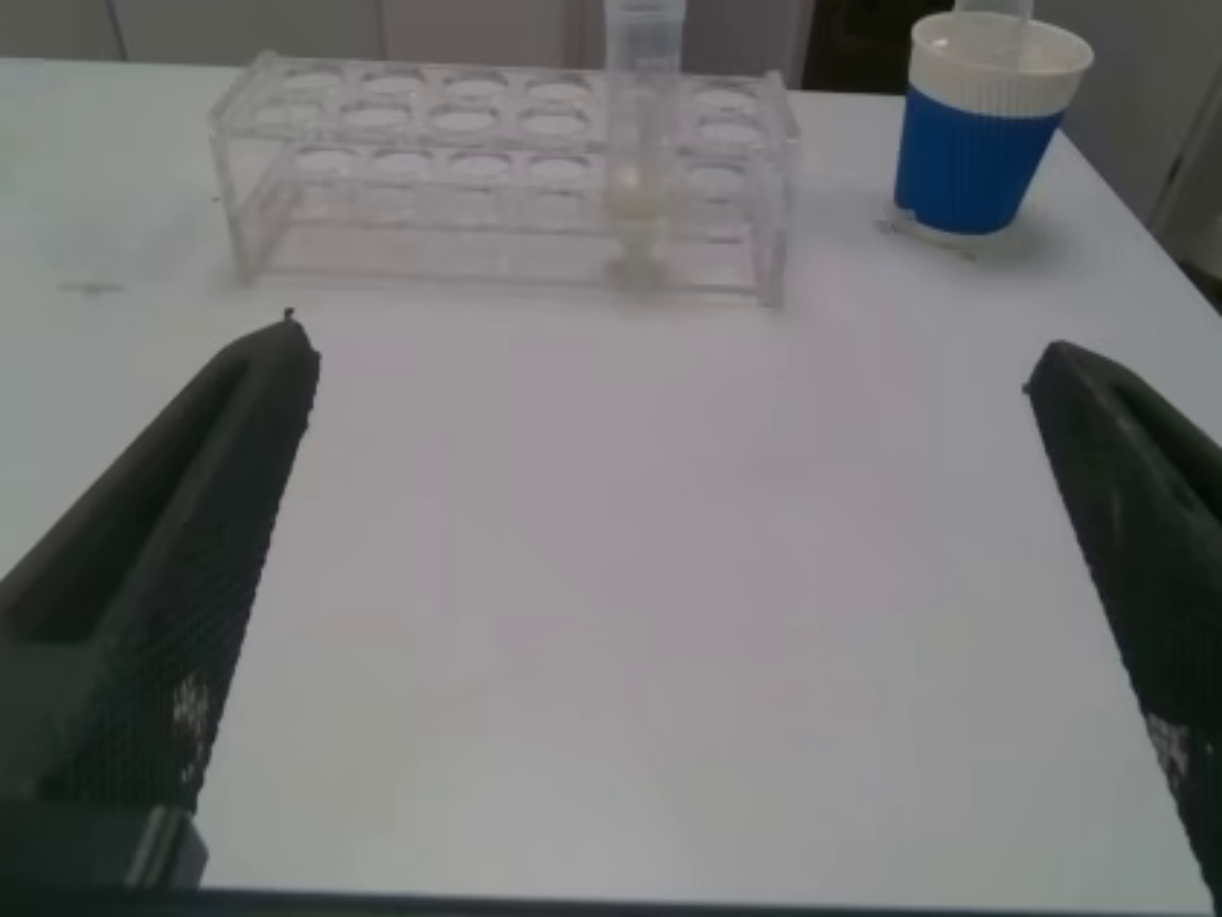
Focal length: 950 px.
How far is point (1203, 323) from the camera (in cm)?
41.4
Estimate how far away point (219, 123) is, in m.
0.380
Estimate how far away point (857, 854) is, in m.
0.232
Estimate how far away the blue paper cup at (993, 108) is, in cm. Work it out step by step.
True span: about 10.0 cm
Edges: (980, 237), (1004, 15)
Apparent span = sqrt((1004 - 980)^2 + (237 - 15)^2) = 223 px
Distance from the camera = focal length * true span / apparent span = 950 * 10.0 / 223 = 42.6 cm
